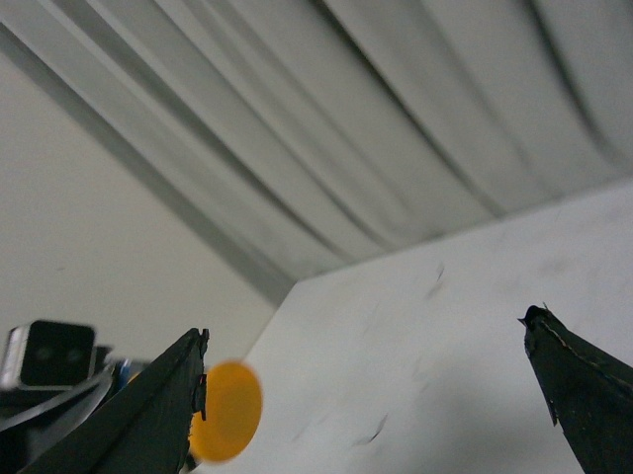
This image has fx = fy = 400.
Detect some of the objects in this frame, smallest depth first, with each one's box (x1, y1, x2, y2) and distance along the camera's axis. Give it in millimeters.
black and white device: [0, 320, 95, 391], 225 mm
gray curtain: [0, 0, 633, 301], 626 mm

